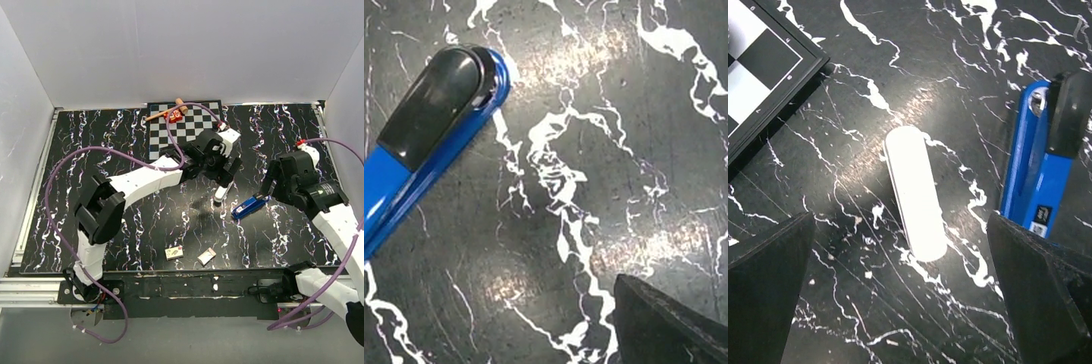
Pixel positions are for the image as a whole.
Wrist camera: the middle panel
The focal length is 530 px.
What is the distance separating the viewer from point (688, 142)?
306 millimetres

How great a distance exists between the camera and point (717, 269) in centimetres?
31.2

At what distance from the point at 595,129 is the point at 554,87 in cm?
3.3

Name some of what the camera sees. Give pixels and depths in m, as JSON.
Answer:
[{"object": "stapler", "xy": [410, 171], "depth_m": 0.255}]

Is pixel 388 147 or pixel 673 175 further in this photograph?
pixel 673 175

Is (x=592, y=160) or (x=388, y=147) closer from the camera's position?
(x=388, y=147)

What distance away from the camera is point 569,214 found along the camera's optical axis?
0.309m

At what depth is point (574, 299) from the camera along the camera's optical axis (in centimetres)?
31.3

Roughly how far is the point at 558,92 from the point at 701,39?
81mm

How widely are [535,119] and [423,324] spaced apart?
0.141 m

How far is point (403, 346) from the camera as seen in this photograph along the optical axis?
12.36 inches

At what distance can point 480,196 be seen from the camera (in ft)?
1.007

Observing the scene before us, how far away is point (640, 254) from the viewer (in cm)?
31.1

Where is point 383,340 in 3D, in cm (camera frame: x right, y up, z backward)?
(-10.1, -9.9, -31.3)

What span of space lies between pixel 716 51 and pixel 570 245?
131 mm

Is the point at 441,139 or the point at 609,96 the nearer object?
the point at 441,139

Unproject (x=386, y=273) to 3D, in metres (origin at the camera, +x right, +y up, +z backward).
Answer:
(-0.098, -0.056, -0.310)

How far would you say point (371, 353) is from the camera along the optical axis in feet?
1.030
